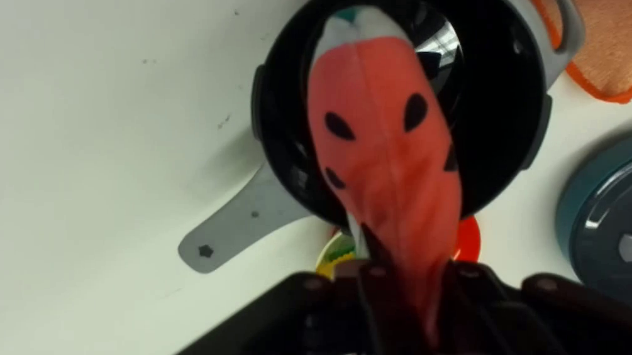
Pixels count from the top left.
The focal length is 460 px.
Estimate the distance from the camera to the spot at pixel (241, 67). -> It's roughly 270 millimeters from the lens.
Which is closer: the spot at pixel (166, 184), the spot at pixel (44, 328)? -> The spot at pixel (166, 184) is closest.
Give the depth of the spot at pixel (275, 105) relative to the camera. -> Roughly 201 millimeters.
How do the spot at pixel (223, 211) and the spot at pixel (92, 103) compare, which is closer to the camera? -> The spot at pixel (223, 211), by the look of it.
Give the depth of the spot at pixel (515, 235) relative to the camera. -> About 318 millimeters.
